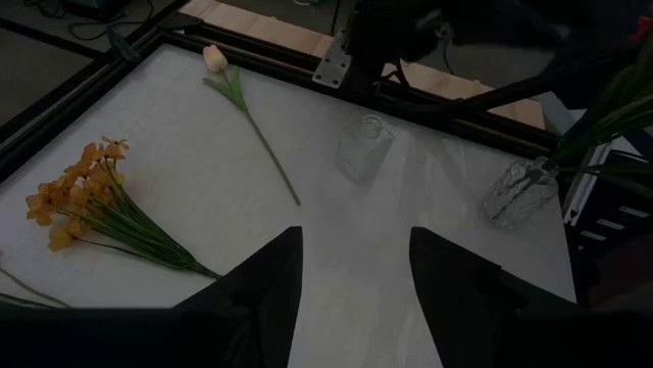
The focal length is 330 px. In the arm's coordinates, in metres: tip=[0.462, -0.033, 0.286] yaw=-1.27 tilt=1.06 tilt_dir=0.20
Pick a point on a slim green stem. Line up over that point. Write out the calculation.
Slim green stem: pixel (18, 282)
Going straight down, the gripper lands: below the picture
Offset right in the picture: about -0.277 m
Offset up in the picture: about 0.082 m
Picture right, in the arm's axes = (cos(yaw), sin(yaw)) = (cos(-1.27), sin(-1.27)) = (0.296, -0.955)
Picture up, in the arm's axes = (-sin(yaw), cos(yaw)) = (0.955, 0.296)
Move = offset right * picture right + offset up * picture up = -0.277 * (0.296, -0.955) + 0.082 * (0.955, 0.296) = (-0.004, 0.289) m
Goal = tip + move = (0.462, -0.033) + (-0.004, 0.289) = (0.458, 0.256) m
Distance to move = sqrt((-0.004)^2 + 0.289^2) = 0.289 m
Lined up before the move (within 0.02 m)? 0.289 >= 0.02, so no
